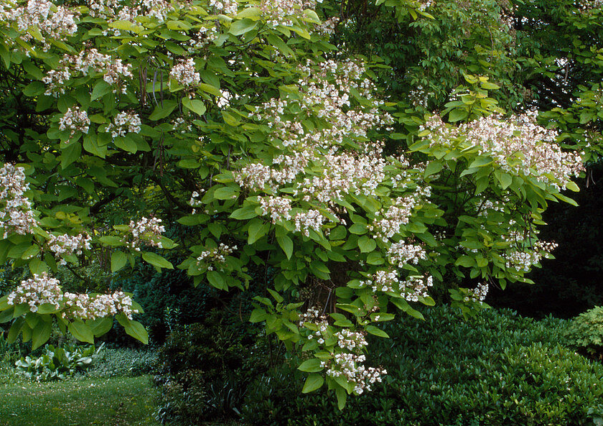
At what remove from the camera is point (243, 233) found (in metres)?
4.26

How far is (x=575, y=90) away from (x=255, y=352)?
5.42 metres

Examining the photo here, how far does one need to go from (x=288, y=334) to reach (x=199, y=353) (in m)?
4.37

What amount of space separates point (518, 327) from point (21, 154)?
5.47 metres

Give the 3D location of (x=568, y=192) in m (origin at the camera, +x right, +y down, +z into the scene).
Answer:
(4.39, -0.34, 9.39)

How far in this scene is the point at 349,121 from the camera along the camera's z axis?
4.74 m

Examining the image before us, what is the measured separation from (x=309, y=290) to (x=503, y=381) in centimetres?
208

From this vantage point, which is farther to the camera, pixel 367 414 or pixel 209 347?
pixel 209 347

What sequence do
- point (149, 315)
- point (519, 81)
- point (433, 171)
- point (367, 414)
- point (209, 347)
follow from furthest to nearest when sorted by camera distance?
1. point (149, 315)
2. point (209, 347)
3. point (519, 81)
4. point (367, 414)
5. point (433, 171)

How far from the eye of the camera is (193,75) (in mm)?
3638

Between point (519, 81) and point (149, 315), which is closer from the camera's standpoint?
point (519, 81)

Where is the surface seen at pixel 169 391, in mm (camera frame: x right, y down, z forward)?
(-1786, 2408, 8009)

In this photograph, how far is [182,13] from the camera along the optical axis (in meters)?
3.82

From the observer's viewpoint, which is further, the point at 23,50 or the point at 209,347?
the point at 209,347

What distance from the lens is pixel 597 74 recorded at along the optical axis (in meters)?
7.18

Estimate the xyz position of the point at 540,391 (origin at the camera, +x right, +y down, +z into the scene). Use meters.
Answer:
(2.31, 1.72, 5.52)

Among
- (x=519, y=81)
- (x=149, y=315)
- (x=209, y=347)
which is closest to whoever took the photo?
(x=519, y=81)

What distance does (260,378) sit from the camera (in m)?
6.50

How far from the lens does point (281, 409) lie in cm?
583

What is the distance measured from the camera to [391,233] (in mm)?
4060

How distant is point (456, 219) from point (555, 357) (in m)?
1.95

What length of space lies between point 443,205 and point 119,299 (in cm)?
303

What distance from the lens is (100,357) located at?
40.5 feet
